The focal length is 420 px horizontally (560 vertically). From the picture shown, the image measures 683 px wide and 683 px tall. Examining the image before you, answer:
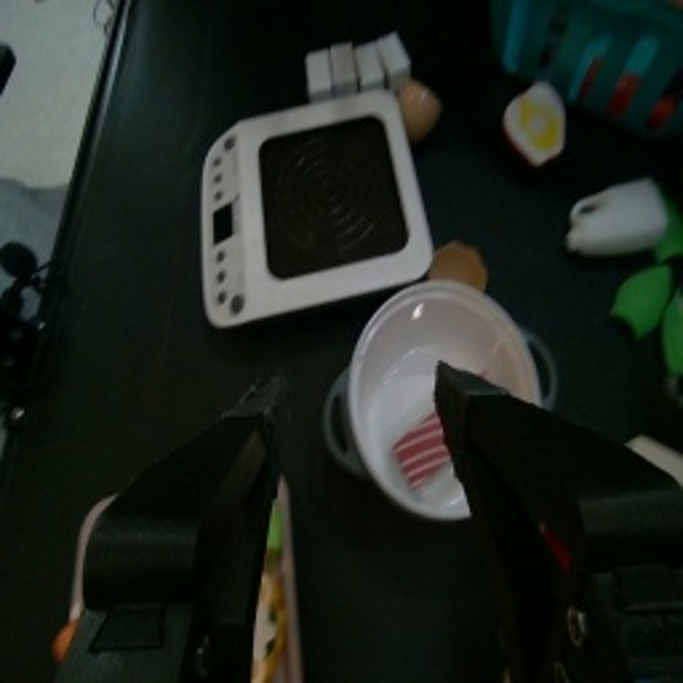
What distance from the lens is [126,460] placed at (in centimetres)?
32.6

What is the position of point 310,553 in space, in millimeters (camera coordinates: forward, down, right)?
(289, 111, -23)

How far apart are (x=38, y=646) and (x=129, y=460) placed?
10.6cm

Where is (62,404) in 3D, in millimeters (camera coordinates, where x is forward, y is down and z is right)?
(344, 40, -233)

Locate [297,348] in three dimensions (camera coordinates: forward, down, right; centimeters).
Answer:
(34.4, 0.5, -3.8)

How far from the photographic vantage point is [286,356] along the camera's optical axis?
0.34 metres

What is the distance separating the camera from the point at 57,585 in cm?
30.0

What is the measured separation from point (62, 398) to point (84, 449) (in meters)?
0.04

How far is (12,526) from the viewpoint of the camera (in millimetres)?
317

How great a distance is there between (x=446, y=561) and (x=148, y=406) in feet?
0.81

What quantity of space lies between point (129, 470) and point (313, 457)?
145 mm

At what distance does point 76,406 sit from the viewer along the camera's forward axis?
34.3cm

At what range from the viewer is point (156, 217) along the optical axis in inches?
15.59

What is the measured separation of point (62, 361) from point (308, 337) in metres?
0.21

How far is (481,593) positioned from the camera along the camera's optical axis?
27.4 cm

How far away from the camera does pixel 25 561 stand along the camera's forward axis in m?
0.31

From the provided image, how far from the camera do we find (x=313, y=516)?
29.8 centimetres

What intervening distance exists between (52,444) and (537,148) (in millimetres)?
447
